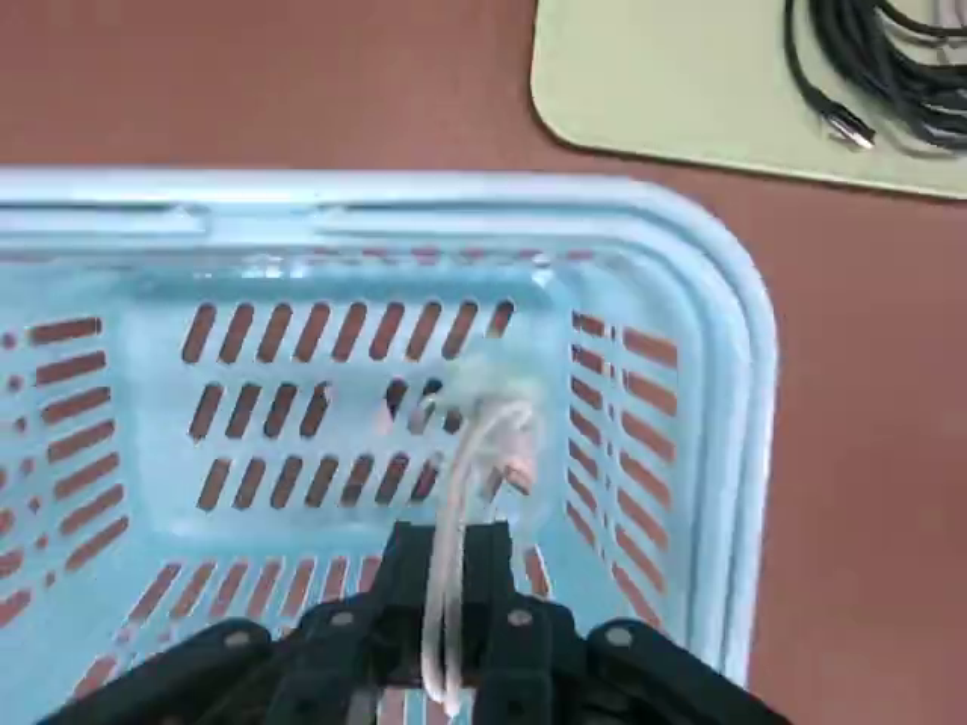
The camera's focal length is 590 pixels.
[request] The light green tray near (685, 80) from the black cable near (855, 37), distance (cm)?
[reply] 9.7 cm.
